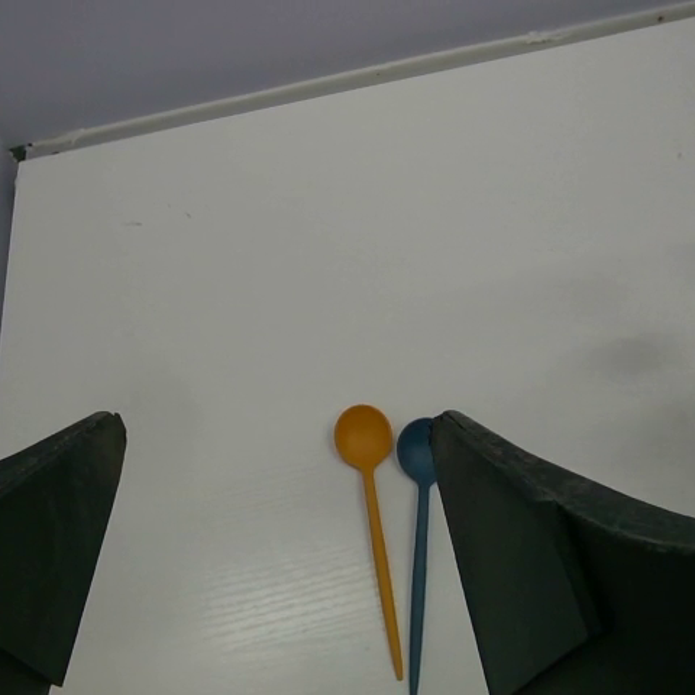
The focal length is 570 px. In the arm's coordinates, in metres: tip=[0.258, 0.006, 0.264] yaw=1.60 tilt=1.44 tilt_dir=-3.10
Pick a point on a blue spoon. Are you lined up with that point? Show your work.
Blue spoon: pixel (413, 449)
Going straight down, the gripper lands at: (335, 585)
Gap right in the image ≈ 0.060 m
Gap up in the image ≈ 0.087 m
Image right, in the arm's axes = (cos(yaw), sin(yaw)) = (cos(1.60), sin(1.60)) = (-0.029, 1.000)
Image up, in the arm's axes = (-sin(yaw), cos(yaw)) = (-1.000, -0.029)
Move = gap right × image right + gap up × image up = 0.060 × (-0.029, 1.000) + 0.087 × (-1.000, -0.029) = (-0.089, 0.057) m
Target = tip + move = (0.258, 0.006) + (-0.089, 0.057) = (0.169, 0.063) m
Distance to move = √((-0.089)² + 0.057²) = 0.106 m
Lined up (within 0.02 m)? 0.106 ≥ 0.02, so no
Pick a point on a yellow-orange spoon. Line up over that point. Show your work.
Yellow-orange spoon: pixel (361, 430)
Going straight down, the gripper lands at: (335, 585)
Gap right in the image ≈ 0.024 m
Gap up in the image ≈ 0.103 m
Image right, in the arm's axes = (cos(yaw), sin(yaw)) = (cos(1.60), sin(1.60)) = (-0.029, 1.000)
Image up, in the arm's axes = (-sin(yaw), cos(yaw)) = (-1.000, -0.029)
Move = gap right × image right + gap up × image up = 0.024 × (-0.029, 1.000) + 0.103 × (-1.000, -0.029) = (-0.104, 0.021) m
Target = tip + move = (0.258, 0.006) + (-0.104, 0.021) = (0.154, 0.027) m
Distance to move = √((-0.104)² + 0.021²) = 0.106 m
Lined up before moving (within 0.02 m)? 0.106 ≥ 0.02, so no
